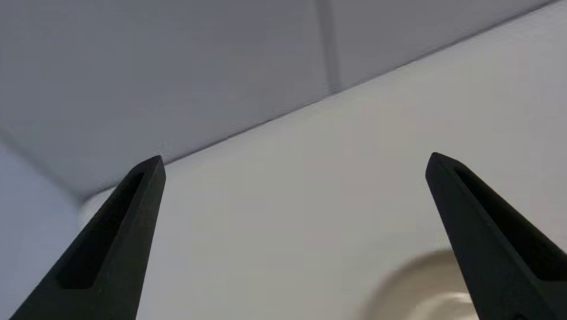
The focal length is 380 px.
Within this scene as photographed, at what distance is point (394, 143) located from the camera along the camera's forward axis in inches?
19.01

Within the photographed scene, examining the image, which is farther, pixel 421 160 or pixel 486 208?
pixel 421 160

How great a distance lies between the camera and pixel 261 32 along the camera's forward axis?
0.441 meters

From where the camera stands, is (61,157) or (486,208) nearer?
(486,208)

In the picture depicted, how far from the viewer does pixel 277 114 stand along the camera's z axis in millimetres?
544

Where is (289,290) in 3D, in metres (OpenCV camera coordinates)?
(0.006, 0.140, 0.398)

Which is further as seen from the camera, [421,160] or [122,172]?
[122,172]

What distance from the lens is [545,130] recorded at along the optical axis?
44.6 cm

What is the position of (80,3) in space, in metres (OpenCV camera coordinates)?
(-0.190, -0.145, 0.356)

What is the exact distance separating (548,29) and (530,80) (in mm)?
105

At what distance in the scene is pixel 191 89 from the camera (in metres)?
0.466

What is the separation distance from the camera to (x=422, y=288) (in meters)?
0.360

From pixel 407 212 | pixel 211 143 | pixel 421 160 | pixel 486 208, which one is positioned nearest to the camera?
pixel 486 208

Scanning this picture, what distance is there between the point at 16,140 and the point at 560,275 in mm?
509

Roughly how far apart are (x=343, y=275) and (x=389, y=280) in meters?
0.057

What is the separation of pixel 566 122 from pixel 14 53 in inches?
23.51

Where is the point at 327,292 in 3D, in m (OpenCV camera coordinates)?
(0.045, 0.137, 0.388)

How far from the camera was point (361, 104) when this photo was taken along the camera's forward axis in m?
0.536

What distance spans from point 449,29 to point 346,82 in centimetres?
15.5

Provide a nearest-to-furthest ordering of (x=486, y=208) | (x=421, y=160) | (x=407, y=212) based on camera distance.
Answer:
(x=486, y=208) → (x=407, y=212) → (x=421, y=160)

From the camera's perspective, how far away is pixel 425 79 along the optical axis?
0.538m

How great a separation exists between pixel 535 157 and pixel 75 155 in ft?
1.802

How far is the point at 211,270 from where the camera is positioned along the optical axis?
17.03 inches
